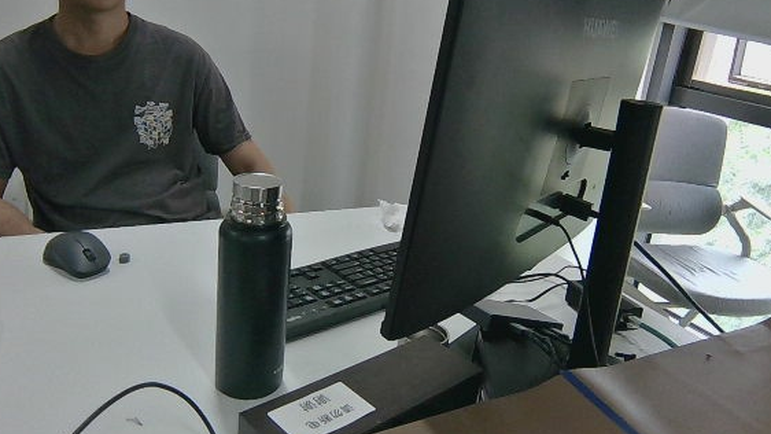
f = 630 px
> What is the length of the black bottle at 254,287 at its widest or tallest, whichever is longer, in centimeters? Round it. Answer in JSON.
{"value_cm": 23}
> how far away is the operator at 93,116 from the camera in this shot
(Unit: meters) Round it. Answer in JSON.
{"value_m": 1.25}
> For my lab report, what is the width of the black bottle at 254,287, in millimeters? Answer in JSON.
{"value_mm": 67}
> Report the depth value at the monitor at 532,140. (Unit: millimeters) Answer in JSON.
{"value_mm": 591}
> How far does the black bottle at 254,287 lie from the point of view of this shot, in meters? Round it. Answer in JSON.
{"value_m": 0.61}
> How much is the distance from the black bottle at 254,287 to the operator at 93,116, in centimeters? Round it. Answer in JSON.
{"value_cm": 83}
